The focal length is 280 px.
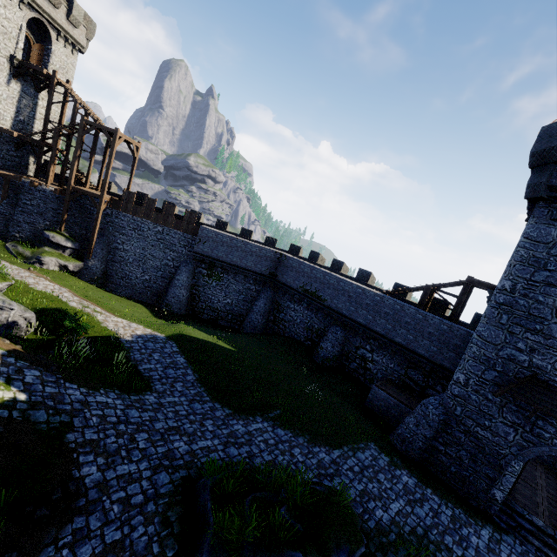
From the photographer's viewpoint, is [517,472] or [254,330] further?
[254,330]

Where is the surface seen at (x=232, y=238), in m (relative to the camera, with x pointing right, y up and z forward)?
(-4.36, 3.77, 26.55)

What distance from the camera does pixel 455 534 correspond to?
10.6m

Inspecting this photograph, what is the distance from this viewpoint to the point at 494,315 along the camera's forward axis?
43.0 ft

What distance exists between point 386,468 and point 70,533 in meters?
11.9

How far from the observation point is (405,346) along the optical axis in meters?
18.5

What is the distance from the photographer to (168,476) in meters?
8.57

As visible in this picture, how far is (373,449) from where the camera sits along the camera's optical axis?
1358 centimetres

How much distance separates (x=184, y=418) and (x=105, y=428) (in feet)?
9.90

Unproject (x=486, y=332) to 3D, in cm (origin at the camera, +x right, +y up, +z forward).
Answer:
(989, -255, 1327)

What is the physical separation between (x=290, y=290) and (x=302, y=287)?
1456 mm

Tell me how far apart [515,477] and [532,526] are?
7.05ft

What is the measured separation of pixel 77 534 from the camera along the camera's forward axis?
664 centimetres

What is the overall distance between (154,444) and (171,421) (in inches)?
54.5

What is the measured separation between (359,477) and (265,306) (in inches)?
667

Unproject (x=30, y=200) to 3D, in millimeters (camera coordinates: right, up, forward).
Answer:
(-22296, 7014, 25078)

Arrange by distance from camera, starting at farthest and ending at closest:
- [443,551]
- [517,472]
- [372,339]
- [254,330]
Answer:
[254,330] > [372,339] > [517,472] > [443,551]

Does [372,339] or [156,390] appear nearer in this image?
[156,390]

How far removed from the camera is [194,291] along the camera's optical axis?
27938mm

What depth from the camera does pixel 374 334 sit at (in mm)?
20047

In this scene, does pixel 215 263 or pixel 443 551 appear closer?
pixel 443 551

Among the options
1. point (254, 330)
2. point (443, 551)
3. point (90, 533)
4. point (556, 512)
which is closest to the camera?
point (90, 533)

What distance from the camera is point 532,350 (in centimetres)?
1215
